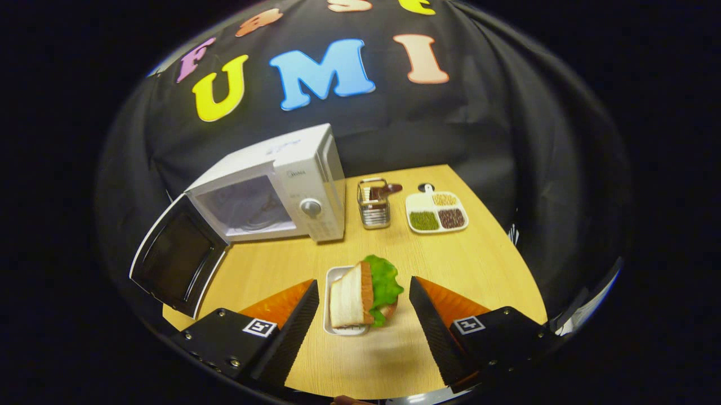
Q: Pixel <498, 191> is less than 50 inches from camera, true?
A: yes
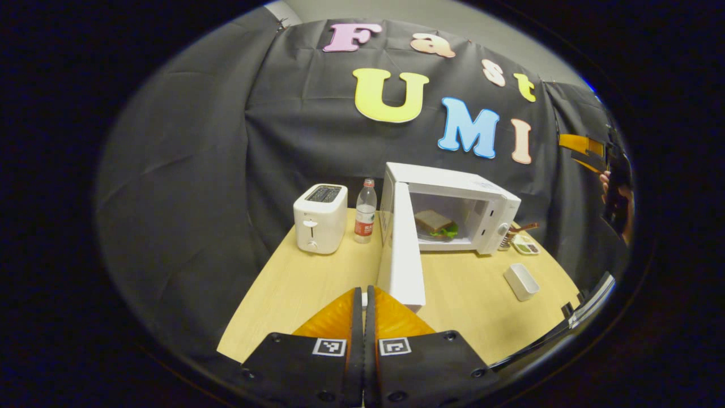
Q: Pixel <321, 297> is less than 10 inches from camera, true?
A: no
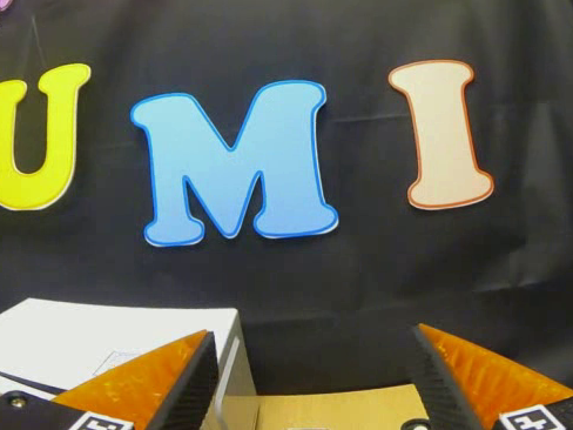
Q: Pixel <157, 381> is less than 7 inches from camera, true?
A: yes
